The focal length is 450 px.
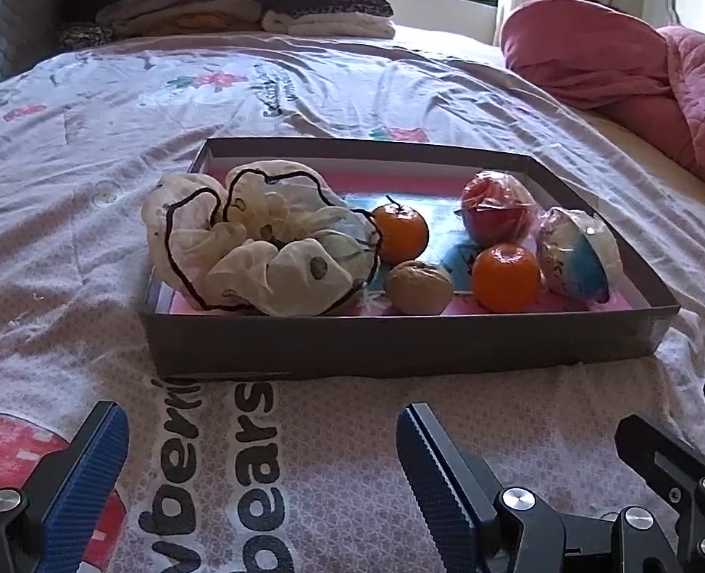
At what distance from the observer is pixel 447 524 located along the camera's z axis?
0.08 metres

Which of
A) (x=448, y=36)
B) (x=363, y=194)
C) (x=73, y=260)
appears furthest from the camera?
(x=448, y=36)

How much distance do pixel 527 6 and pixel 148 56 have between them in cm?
80.3

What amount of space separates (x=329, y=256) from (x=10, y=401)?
0.16 metres

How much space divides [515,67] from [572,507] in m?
0.94

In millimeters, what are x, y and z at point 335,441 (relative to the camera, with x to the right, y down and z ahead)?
(-5, 61, 170)

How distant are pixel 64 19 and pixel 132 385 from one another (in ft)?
4.46

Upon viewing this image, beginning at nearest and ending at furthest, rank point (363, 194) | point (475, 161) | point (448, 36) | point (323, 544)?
point (323, 544), point (363, 194), point (475, 161), point (448, 36)

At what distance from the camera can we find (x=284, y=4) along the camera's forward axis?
1.06 metres

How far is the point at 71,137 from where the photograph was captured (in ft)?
1.28

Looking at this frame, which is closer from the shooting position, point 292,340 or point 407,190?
point 292,340

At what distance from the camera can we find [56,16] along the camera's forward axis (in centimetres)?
90.8

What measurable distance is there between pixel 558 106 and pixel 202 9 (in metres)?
0.99

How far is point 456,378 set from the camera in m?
0.21

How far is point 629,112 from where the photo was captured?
0.74 m

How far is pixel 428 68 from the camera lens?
0.76 m

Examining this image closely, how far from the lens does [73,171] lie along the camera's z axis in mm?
329

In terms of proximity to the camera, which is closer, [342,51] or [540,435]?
[540,435]

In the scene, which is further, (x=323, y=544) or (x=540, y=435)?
(x=540, y=435)

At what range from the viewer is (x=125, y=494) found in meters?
0.13

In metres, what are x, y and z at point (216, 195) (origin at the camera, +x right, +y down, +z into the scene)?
(-0.058, -0.040, 0.183)

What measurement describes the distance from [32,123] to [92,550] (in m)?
0.52

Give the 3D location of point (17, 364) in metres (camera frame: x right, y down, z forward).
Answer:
(-0.163, 0.039, 0.174)
